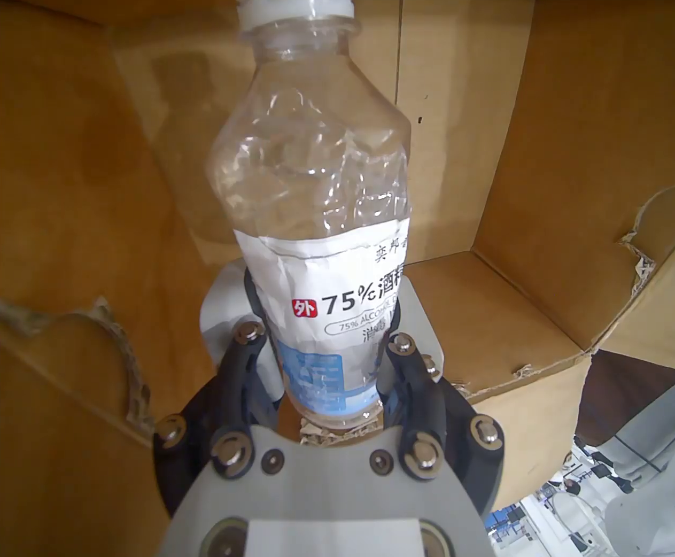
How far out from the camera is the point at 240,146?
6.4 centimetres

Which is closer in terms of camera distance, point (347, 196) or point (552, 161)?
point (347, 196)

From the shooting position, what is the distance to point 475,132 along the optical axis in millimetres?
229

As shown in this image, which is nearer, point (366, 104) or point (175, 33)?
point (366, 104)

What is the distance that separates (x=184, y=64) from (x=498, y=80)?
0.791 feet

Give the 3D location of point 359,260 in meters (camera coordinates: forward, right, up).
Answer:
(0.073, 0.006, 0.005)

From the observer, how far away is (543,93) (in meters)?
0.200

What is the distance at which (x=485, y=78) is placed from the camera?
0.673 feet

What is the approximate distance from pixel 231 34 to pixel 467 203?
245mm

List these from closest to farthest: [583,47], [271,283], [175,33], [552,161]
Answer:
[271,283] < [175,33] < [583,47] < [552,161]

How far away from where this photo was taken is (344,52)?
0.207 feet

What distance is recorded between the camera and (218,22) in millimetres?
135

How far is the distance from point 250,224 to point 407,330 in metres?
0.070

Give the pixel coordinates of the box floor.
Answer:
[494, 312]

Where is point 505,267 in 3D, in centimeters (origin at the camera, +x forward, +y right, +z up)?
(26.8, 17.6, 1.1)

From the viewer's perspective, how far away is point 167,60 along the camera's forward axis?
0.137m

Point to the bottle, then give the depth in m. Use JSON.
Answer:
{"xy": [323, 210], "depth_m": 0.066}

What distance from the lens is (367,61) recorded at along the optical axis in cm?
17.2

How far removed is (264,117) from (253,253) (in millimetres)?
35
